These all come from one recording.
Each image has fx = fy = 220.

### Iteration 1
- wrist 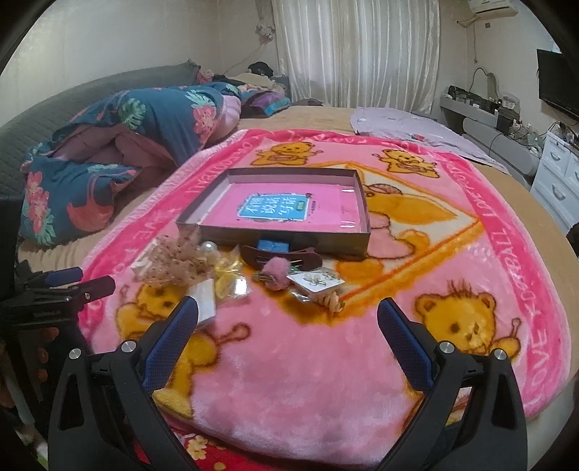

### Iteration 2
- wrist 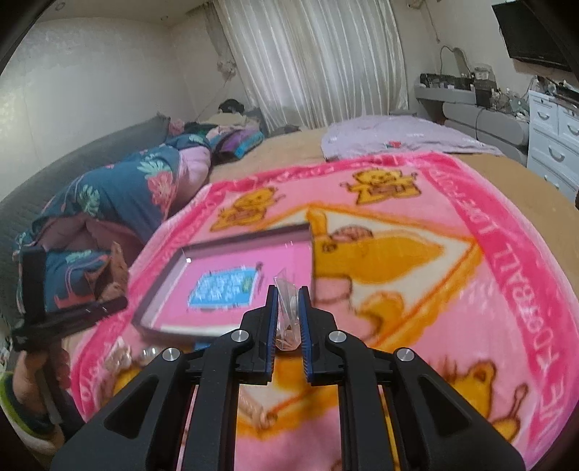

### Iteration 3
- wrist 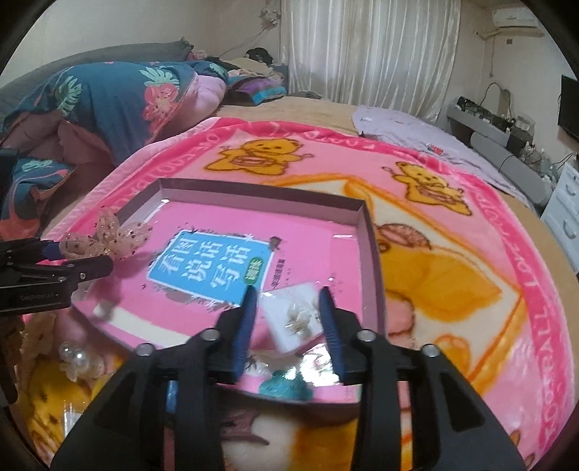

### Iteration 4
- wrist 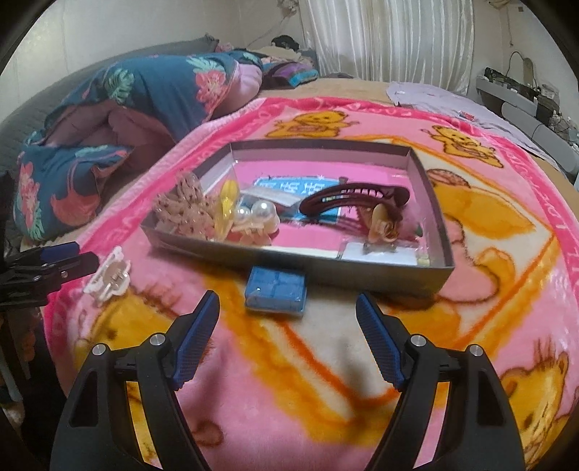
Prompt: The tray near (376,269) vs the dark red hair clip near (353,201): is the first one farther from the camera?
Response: nope

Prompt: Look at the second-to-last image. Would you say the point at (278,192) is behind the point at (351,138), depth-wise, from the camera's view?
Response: nope

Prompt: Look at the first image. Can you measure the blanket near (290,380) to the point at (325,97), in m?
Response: Roughly 2.920 m.

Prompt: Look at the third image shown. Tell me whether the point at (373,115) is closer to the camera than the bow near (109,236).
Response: nope

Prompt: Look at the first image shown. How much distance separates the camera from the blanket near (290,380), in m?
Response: Somewhere near 0.181 m.

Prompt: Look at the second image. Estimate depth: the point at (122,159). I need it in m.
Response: The camera is 1.282 m from the point at (122,159).

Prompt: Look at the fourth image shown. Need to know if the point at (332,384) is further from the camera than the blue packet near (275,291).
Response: nope

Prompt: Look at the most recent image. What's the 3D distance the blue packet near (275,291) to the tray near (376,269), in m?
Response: Around 0.071 m, point to point.

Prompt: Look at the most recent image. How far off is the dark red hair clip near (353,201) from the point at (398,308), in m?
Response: It comes to 0.102 m.

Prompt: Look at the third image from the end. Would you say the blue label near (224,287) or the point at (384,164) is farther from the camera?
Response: Farther: the point at (384,164)

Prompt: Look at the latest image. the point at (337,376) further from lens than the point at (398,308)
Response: nope

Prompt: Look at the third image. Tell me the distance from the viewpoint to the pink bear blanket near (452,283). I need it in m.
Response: Around 0.209 m.

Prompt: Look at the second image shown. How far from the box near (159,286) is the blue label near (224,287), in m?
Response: Around 0.148 m.

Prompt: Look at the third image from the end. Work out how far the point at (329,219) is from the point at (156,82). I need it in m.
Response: My estimate is 2.710 m.

